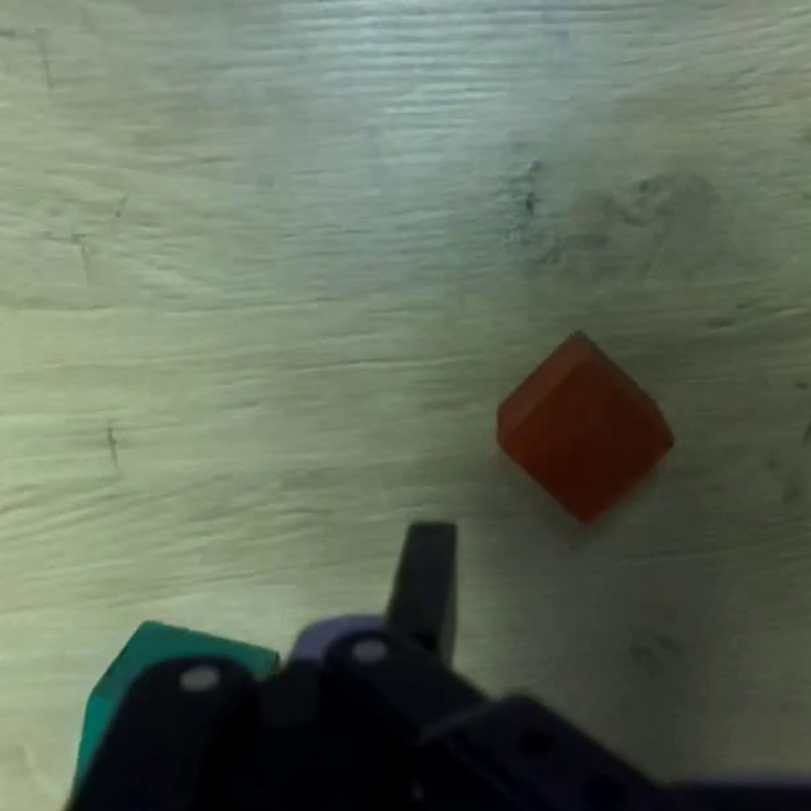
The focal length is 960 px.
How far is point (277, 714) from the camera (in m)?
0.11
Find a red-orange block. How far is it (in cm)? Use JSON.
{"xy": [579, 421], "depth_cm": 29.1}
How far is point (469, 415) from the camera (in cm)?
32.9
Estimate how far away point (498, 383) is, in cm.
32.6
